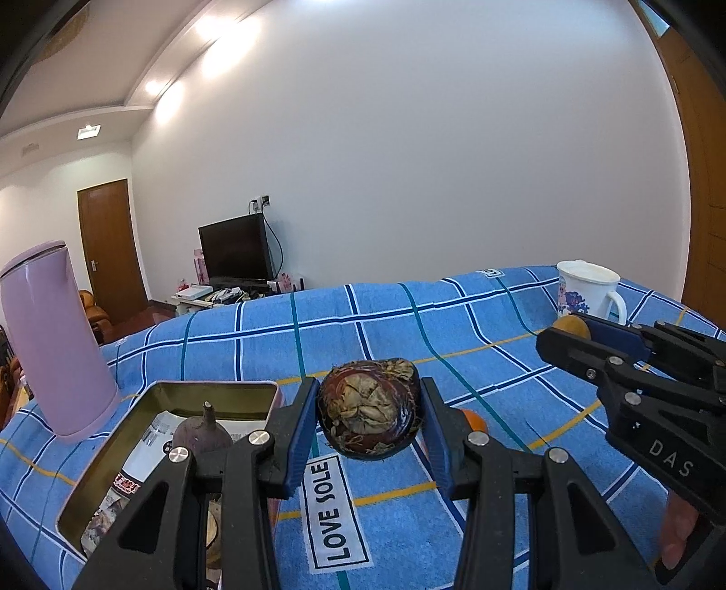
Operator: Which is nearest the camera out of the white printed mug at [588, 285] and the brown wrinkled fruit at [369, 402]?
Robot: brown wrinkled fruit
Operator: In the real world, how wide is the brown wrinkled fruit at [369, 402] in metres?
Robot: 0.040
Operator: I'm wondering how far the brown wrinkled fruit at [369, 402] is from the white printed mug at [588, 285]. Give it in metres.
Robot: 0.327
